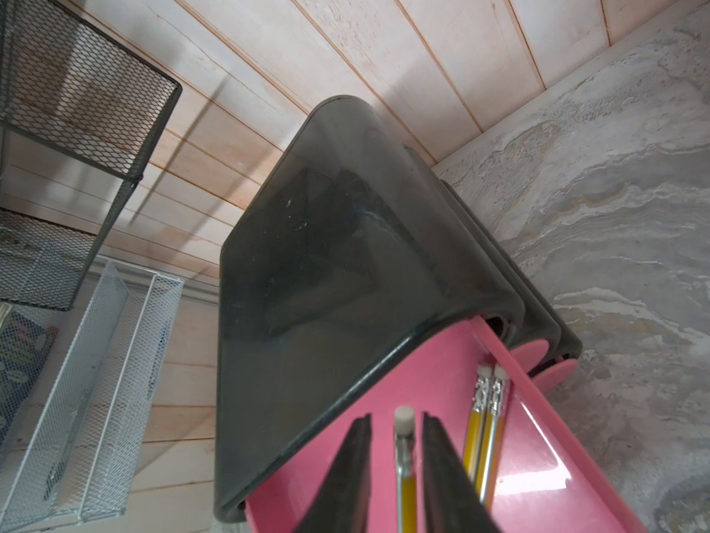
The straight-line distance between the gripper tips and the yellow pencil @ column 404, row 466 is 19 millimeters.
